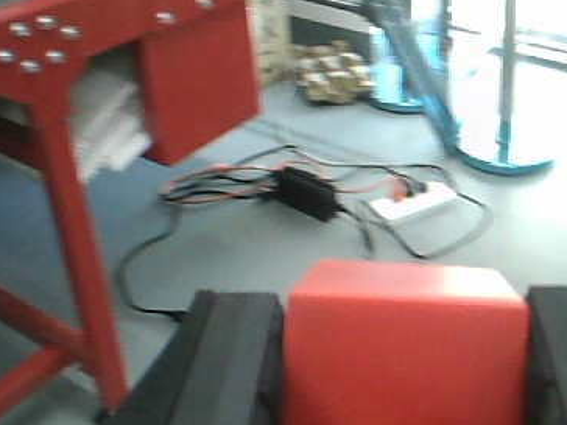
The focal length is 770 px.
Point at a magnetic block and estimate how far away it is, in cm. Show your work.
Position in the image: (405, 354)
Edge pixels: (284, 393), (522, 404)
Apparent span = √((522 - 284)² + (404 - 393)²) = 238 px
True span ≈ 3.1 cm
Depth = focal length · true span / apparent span = 770 · 3.1 / 238 = 10.0 cm
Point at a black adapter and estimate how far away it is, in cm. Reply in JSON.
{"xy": [302, 190], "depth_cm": 197.7}
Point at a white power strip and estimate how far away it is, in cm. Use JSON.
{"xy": [419, 201], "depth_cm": 201.7}
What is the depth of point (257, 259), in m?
1.755
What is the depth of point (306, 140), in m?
2.315
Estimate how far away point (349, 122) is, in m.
2.410
